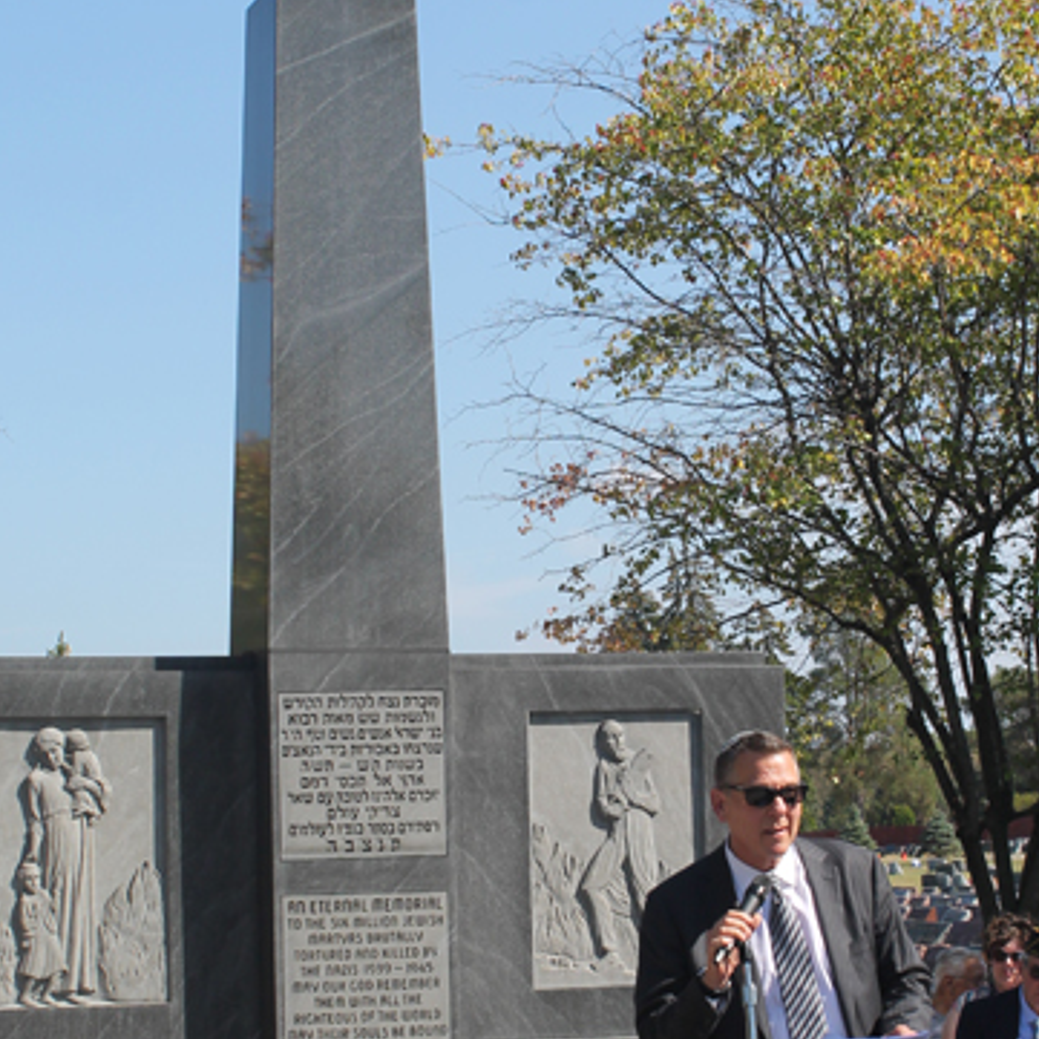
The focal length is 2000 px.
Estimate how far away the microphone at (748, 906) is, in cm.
420.1
